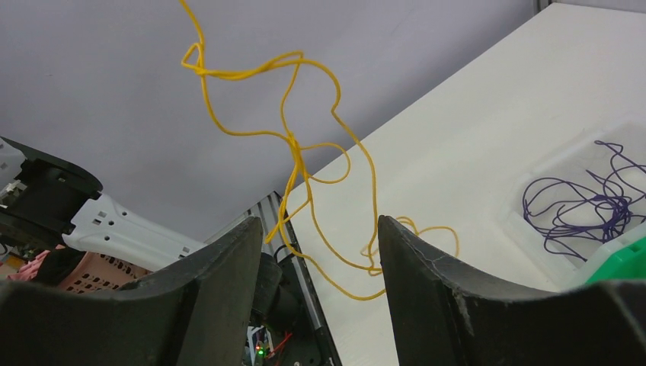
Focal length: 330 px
In which lateral direction, left or right, does the green tray @ (621, 255) sit relative to the gripper?
right
Could you estimate how far the green tray @ (621, 255) is from the camera? Don't use digits.
twenty-nine centimetres
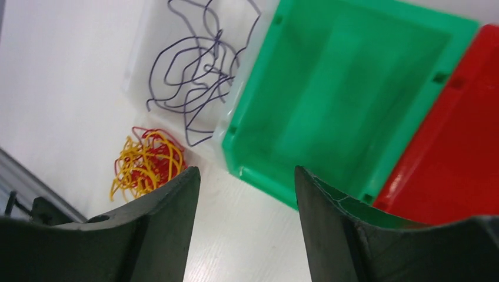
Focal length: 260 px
In which lateral direction, left or right, does the green bin @ (342, 100) sit relative to the gripper?
right
Could you estimate how far the green bin @ (342, 100) is from the camera? Don't use digits.
twenty-five centimetres
